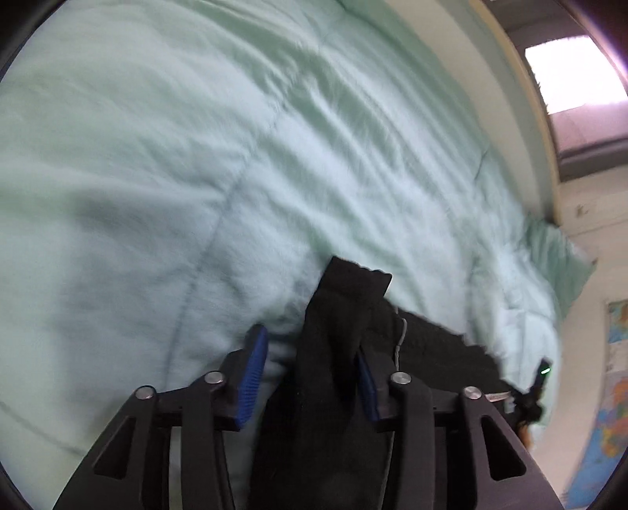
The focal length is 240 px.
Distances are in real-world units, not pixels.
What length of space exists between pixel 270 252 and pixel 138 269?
0.064 metres

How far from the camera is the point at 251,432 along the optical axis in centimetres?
10.9

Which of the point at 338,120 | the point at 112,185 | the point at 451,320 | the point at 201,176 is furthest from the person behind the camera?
the point at 451,320

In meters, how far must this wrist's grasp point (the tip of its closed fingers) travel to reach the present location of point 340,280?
0.033

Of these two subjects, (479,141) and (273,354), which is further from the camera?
(479,141)

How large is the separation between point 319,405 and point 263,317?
0.169ft

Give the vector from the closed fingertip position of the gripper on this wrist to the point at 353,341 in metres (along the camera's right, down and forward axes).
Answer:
(0.021, 0.001, -0.020)

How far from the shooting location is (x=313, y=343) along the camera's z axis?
4.57 inches

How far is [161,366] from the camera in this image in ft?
0.272

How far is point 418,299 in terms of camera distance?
0.656ft

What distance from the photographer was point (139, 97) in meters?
0.080

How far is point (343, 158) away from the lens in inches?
6.39

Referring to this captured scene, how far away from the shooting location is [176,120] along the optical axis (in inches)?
3.70

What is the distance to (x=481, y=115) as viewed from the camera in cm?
35.7

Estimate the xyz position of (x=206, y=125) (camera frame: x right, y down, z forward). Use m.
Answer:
(-0.055, -0.074, 0.104)

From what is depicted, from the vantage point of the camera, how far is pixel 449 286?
25.0 centimetres

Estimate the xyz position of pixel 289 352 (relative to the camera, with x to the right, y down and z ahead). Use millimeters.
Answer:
(-11, 46, 125)

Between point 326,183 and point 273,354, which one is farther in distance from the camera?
point 326,183

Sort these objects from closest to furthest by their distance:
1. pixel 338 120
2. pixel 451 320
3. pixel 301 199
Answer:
1. pixel 301 199
2. pixel 338 120
3. pixel 451 320

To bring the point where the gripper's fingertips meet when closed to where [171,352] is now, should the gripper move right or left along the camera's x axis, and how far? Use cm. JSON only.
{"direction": "left", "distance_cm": 5.8}

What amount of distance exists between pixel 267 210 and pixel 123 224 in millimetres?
72

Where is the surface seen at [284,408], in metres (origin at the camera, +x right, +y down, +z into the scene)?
(-0.013, 0.075, 0.112)

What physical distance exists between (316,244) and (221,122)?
89 mm

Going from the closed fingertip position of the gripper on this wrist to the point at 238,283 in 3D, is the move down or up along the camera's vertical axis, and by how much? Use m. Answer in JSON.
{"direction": "up", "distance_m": 0.027}

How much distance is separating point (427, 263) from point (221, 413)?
215 millimetres

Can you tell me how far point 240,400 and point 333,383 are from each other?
0.053m
